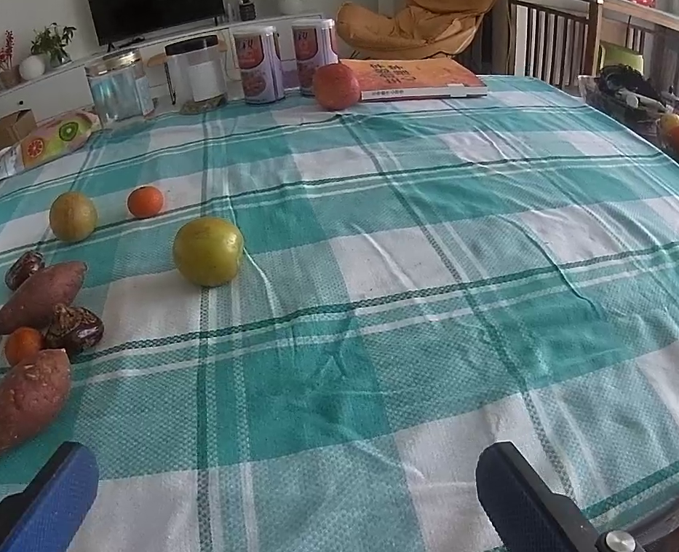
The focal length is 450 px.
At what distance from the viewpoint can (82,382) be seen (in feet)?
0.813

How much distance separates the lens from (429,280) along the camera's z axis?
31.1cm

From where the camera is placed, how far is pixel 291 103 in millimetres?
638

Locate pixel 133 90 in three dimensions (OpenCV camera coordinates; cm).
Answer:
(-30.0, -28.8, 58.5)

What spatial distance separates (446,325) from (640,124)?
0.776 meters

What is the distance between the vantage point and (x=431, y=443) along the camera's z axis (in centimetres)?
21.2

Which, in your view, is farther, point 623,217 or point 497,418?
point 623,217

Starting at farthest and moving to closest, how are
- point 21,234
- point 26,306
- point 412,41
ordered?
point 412,41, point 21,234, point 26,306

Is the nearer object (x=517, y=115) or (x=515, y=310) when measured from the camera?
(x=515, y=310)

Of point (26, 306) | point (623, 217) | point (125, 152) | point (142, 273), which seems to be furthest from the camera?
point (125, 152)

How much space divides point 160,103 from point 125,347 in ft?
1.645

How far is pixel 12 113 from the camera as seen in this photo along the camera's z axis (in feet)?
7.658

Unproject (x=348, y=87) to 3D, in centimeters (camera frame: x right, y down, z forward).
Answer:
(1.7, -25.5, 56.9)

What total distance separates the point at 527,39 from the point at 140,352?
8.237ft

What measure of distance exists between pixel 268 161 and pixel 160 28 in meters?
2.714

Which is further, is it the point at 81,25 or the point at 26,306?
the point at 81,25

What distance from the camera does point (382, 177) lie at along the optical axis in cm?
43.3

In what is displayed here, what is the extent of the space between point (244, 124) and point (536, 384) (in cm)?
49.1

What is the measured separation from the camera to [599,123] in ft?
1.892

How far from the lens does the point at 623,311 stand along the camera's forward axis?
27.8cm

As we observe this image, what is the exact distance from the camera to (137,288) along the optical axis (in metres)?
0.315

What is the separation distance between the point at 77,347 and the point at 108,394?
4.5 centimetres

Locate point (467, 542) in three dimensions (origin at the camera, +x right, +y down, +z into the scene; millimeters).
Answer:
(61, 117, 170)
